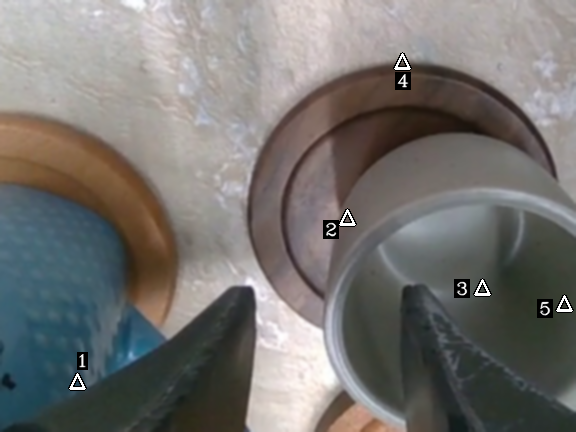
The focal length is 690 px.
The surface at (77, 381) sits 14.6 cm from the camera.
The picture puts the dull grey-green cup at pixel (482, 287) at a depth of 19.5 cm.
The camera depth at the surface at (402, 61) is 18.3 cm.
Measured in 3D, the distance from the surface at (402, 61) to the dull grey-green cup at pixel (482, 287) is 6.8 cm.
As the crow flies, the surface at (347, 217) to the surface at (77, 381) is 6.9 cm.
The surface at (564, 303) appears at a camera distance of 16.5 cm.
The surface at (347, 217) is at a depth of 16.9 cm.
